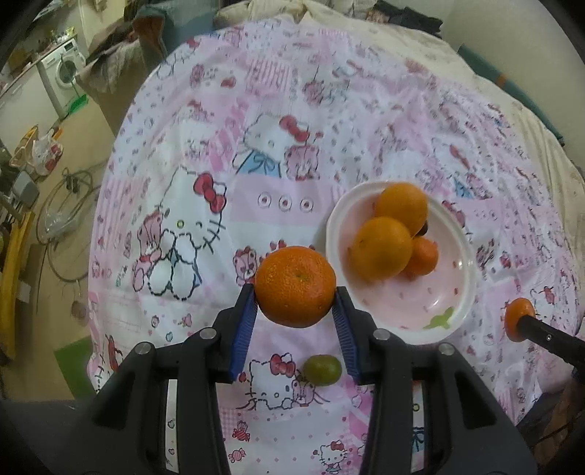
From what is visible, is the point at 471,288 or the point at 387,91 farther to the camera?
the point at 387,91

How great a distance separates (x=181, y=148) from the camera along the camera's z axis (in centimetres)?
23.2

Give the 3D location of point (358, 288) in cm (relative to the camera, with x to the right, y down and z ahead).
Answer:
(6.3, 5.2, 20.9)

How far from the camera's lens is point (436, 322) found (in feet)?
0.619

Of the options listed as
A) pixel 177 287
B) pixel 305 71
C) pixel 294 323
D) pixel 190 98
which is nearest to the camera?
pixel 294 323

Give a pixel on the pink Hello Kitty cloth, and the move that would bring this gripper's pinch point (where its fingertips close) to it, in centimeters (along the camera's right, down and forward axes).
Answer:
[256, 154], offset (-4.5, -13.3, 13.0)

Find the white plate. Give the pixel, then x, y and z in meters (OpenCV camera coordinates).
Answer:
[453,307], at (0.179, 0.082, 0.196)

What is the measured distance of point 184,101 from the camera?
275mm

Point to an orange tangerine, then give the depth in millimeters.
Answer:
(295,287), 104 millimeters

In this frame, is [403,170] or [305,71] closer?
[403,170]

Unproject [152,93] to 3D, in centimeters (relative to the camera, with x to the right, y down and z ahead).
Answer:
(-22.2, -22.2, 25.0)

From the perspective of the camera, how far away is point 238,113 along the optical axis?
11.59 inches

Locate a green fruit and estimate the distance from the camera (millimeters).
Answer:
[323, 370], 159 millimeters

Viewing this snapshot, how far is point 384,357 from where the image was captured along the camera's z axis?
0.206ft

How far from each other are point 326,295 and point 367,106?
38.0cm

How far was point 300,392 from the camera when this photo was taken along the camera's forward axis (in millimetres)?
161

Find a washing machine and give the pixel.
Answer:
[60, 73]

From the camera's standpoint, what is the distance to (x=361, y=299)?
0.202 meters

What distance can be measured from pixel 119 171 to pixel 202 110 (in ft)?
0.484

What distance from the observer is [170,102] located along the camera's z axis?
0.274m

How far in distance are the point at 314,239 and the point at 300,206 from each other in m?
0.040

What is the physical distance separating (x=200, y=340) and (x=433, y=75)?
69.5 cm
